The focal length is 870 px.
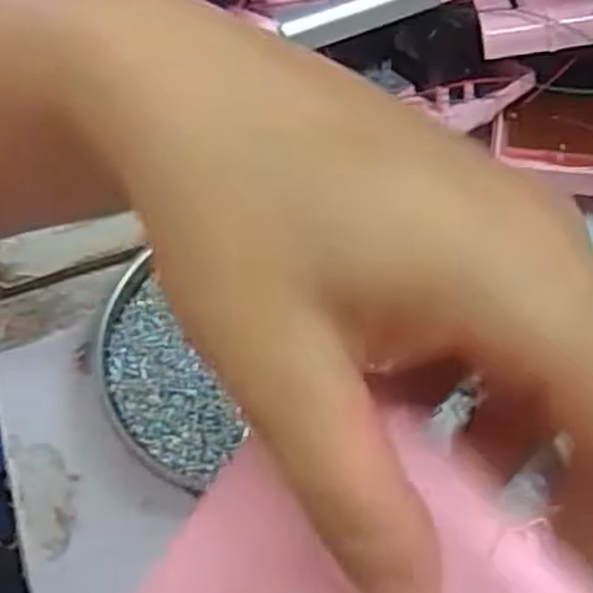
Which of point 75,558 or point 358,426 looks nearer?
point 358,426

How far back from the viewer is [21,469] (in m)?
0.388

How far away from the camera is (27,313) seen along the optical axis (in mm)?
421

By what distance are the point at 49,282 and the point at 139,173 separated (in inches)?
10.56

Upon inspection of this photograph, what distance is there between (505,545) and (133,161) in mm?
103

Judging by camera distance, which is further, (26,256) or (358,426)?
(26,256)

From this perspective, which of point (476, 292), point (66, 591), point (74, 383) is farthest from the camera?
point (74, 383)

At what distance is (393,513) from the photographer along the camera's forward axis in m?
0.158

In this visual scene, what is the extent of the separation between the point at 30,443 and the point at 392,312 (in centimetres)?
28.1

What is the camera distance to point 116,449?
1.262ft

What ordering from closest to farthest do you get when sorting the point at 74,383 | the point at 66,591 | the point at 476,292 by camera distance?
1. the point at 476,292
2. the point at 66,591
3. the point at 74,383

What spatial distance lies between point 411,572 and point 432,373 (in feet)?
0.193

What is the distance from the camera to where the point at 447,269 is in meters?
0.147

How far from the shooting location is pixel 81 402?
39.9 cm

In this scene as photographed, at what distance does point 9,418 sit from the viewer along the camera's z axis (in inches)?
15.63

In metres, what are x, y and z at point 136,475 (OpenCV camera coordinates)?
(-0.066, 0.075, 0.379)

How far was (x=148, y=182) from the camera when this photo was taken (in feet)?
0.557

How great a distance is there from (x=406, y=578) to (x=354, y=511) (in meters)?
0.015

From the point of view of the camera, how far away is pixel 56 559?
1.208ft

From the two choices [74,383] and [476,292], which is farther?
[74,383]

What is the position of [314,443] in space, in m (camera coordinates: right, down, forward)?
(0.004, 0.026, 0.157)

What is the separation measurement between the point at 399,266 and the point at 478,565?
61 millimetres

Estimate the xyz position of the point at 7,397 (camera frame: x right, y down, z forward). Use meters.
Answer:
(-0.127, 0.044, 0.402)
